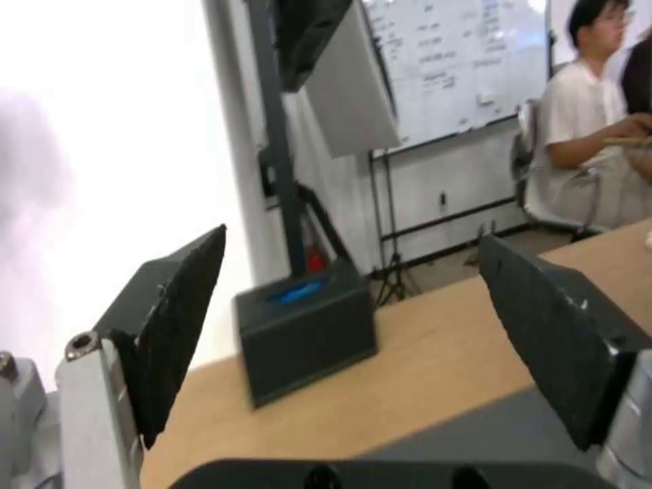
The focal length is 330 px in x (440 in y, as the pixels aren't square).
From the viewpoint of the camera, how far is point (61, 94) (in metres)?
0.50

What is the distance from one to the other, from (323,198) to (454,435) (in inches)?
101.98

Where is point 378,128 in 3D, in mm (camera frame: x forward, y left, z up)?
(1611, -259, 429)

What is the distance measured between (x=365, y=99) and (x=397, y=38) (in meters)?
1.22

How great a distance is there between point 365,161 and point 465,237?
1.09 meters

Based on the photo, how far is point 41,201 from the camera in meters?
0.52

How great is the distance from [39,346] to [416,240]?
2786mm

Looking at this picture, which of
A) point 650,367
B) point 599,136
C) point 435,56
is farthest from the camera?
point 435,56

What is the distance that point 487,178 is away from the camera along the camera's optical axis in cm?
306.0

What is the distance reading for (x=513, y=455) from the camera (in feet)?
1.05

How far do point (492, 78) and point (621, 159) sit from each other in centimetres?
142.2

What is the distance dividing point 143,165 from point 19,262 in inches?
9.17

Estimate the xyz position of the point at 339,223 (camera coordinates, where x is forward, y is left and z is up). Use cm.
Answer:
(295.6, -12.8, 15.3)

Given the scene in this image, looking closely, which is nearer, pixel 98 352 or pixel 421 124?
pixel 98 352

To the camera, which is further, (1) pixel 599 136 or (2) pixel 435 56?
(2) pixel 435 56

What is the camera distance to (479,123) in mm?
2723

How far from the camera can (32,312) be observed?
0.54 meters

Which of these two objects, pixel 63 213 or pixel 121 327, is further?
pixel 63 213

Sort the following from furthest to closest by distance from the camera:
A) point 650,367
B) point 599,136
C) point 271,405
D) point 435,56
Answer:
point 435,56 → point 599,136 → point 271,405 → point 650,367

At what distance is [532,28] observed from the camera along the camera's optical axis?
2.65 m

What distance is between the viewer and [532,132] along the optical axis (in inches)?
75.09

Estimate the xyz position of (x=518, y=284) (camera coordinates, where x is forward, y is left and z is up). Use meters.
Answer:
(0.103, -0.060, -0.009)

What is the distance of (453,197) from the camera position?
303.0 centimetres
